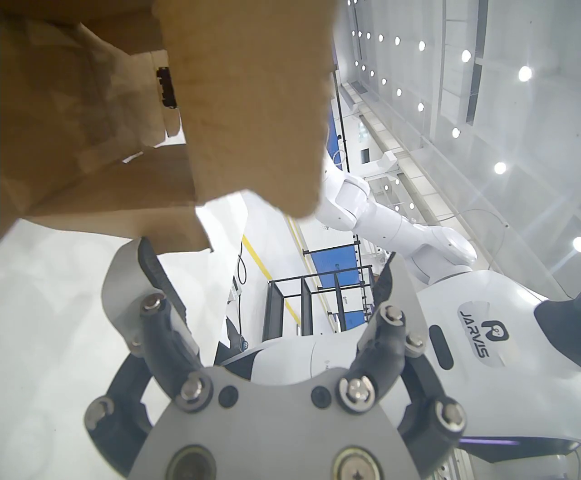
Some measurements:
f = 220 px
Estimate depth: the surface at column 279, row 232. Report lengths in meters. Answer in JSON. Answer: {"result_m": 3.14}
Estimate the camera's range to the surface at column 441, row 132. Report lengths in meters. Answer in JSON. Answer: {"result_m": 4.46}
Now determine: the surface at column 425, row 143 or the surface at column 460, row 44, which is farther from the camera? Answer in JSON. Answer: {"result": "surface at column 425, row 143"}
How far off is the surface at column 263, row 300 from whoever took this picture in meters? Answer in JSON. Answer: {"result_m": 2.18}
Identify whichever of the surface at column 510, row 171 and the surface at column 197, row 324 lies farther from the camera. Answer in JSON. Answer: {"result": "surface at column 510, row 171"}
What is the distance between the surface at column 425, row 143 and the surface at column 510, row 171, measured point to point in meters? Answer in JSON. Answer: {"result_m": 2.06}
